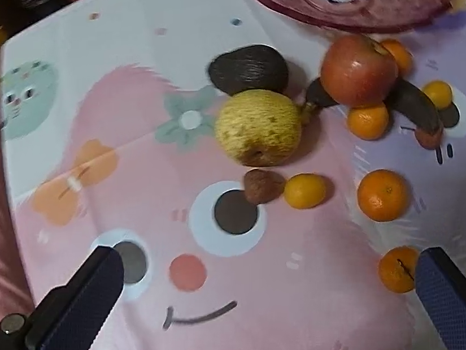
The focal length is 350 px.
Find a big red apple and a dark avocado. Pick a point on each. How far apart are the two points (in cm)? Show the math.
Big red apple: at (359, 70), depth ≈ 26.5 cm
Dark avocado: at (256, 65), depth ≈ 30.6 cm
Gap across the image ≈ 8.4 cm
Depth gap = 30.6 - 26.5 = 4.1 cm
Straight-line distance = sqrt(gap across the image^2 + depth gap^2) = sqrt(8.4^2 + 4.1^2) = 9.3 cm
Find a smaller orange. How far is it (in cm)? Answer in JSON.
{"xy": [397, 264], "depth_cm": 26.1}
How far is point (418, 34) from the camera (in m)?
0.387
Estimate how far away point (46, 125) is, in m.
0.343
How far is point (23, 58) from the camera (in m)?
0.381
